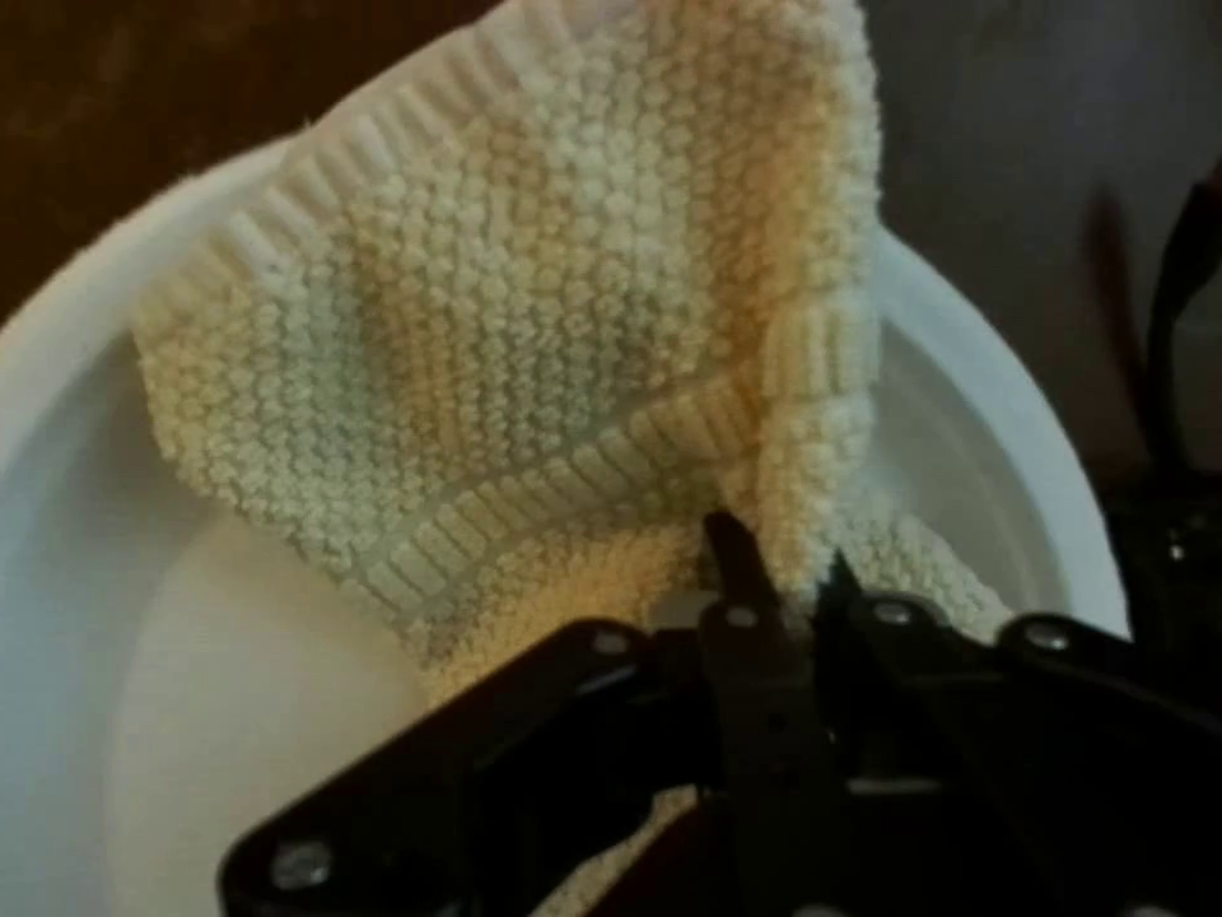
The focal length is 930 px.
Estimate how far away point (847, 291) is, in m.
0.138
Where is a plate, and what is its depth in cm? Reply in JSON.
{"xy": [61, 810], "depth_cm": 18.0}
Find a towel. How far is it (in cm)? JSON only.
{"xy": [508, 345], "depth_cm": 15.5}
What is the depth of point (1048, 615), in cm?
12.4
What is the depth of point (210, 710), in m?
0.186
